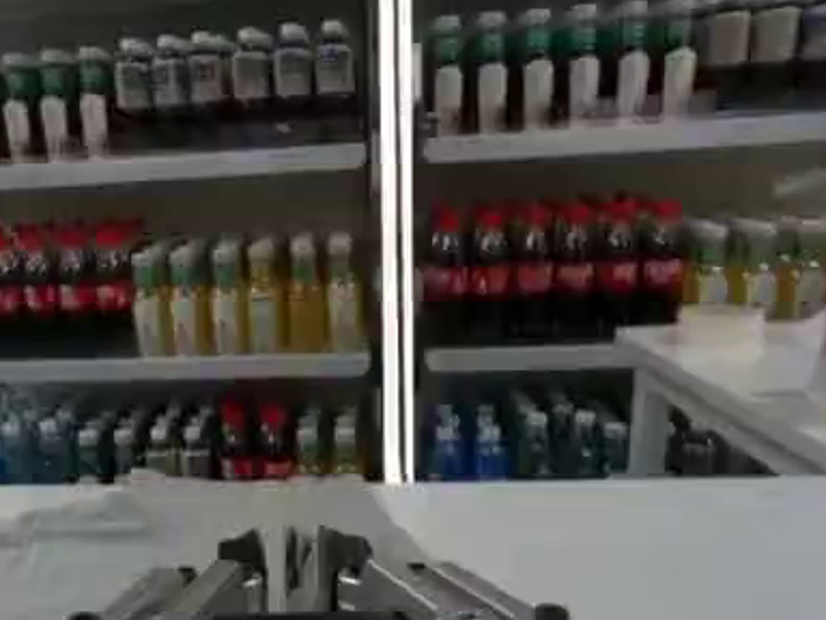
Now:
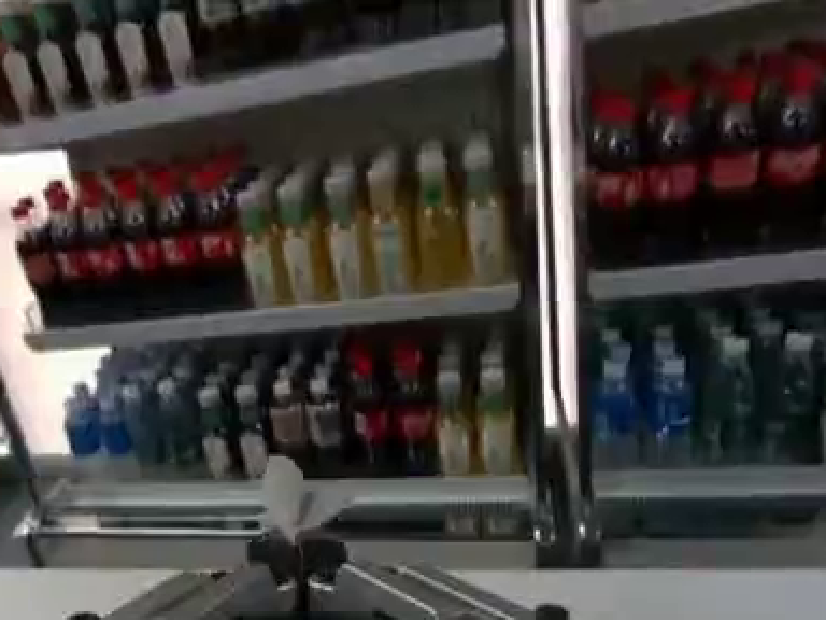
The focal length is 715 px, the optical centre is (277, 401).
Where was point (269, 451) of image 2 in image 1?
hidden
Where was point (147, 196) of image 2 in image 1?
[50, 249]
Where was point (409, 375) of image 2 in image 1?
[274, 428]
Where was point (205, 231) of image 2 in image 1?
[101, 283]
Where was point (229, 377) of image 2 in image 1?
[108, 422]
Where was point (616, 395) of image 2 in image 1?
[445, 455]
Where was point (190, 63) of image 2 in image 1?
[104, 138]
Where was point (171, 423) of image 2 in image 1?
[48, 459]
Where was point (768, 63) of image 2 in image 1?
[559, 204]
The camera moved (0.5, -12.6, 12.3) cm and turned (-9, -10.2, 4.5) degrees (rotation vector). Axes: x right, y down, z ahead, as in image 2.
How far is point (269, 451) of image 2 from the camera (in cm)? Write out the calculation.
In image 1: hidden, so can't triangulate
Estimated depth ≈ 132.0 cm
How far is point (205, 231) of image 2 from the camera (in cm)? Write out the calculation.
In image 1: (101, 283)
Lens distortion: small
Corrected for the turn = (101, 283) rotated by (9, 10.2, -4.5) degrees = (215, 178)
Parallax in y = 178 - 231 = -53 px
Pixels from centre = 178 - 401 = -223 px
Depth = (focal length · move down - pixels from centre · move ahead) / parallax = (715 · (-12.6) - (-223) · 12.3) / (-53) = (-9009 - (-2742.9)) / (-53) = -6266.1 / (-53) = 118.2 cm
